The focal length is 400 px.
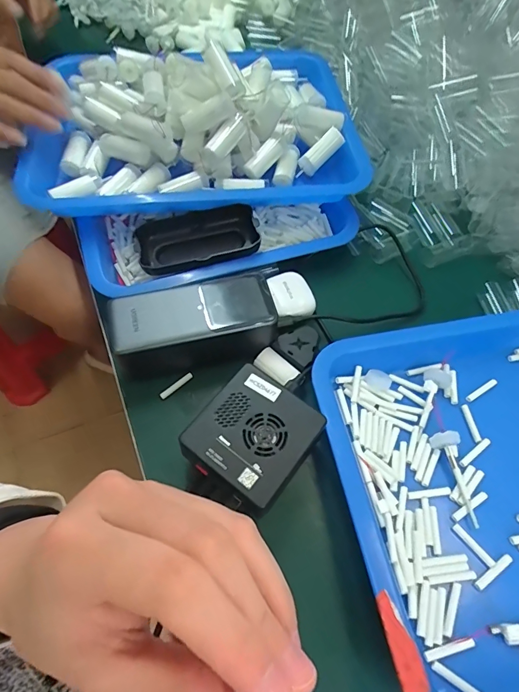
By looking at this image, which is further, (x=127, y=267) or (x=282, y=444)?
(x=127, y=267)

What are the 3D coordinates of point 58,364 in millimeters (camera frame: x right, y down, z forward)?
(-546, 51, 1098)

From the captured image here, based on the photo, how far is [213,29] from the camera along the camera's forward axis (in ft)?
1.998

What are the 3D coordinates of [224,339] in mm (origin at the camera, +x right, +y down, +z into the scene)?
(-28, -5, 321)

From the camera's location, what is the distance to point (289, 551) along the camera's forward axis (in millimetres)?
278

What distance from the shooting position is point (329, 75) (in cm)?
49.3

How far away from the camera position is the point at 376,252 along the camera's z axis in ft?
1.379

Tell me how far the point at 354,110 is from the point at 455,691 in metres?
0.524

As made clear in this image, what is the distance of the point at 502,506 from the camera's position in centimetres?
28.1

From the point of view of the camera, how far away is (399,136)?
47.8cm

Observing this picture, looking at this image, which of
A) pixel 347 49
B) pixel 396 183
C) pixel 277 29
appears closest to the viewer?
pixel 396 183

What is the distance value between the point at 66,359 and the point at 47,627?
106.0 centimetres

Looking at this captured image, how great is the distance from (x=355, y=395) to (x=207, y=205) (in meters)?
0.222

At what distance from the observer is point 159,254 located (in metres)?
0.386

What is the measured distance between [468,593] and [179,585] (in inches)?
9.06

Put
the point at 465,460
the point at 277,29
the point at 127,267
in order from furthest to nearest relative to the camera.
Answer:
the point at 277,29 → the point at 127,267 → the point at 465,460

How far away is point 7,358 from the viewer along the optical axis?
1051 mm

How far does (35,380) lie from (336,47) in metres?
1.052

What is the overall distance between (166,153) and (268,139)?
0.102 metres

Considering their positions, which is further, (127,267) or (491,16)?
(491,16)

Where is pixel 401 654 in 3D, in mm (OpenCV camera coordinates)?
(75, 164, 215)

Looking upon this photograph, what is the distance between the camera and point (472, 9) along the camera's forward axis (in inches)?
25.38

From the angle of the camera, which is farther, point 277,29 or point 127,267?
point 277,29
